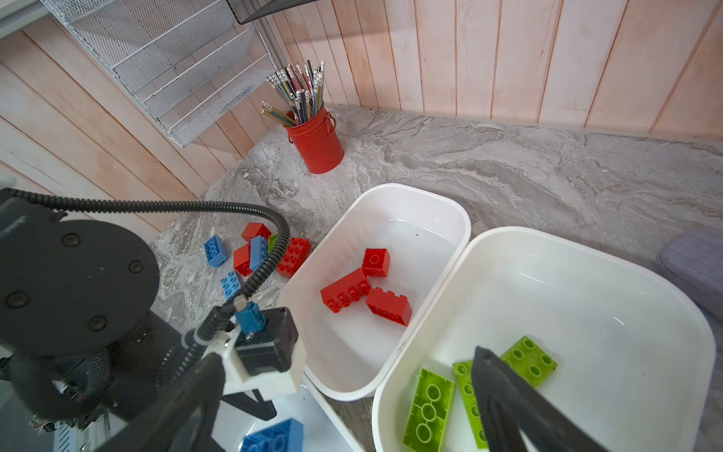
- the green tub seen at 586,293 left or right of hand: Right
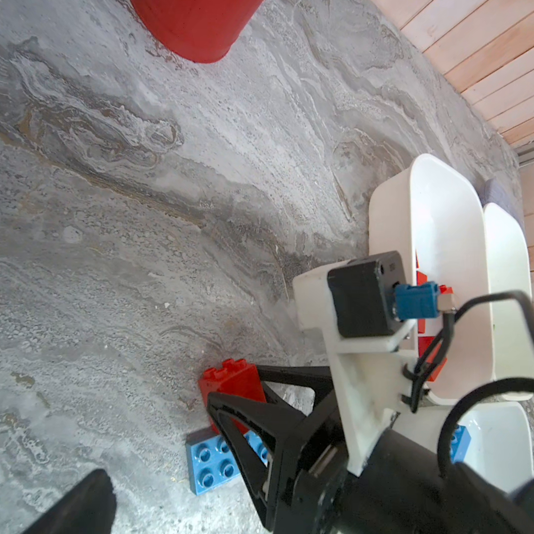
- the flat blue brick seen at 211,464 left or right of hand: Left
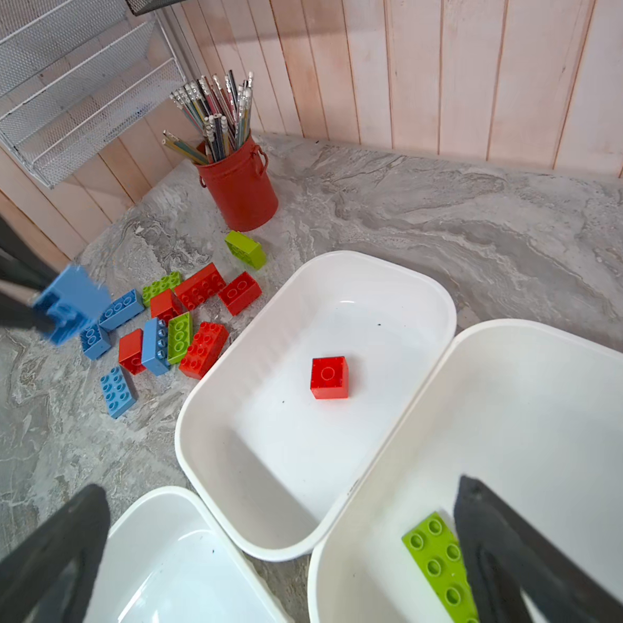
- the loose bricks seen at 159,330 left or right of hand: Left
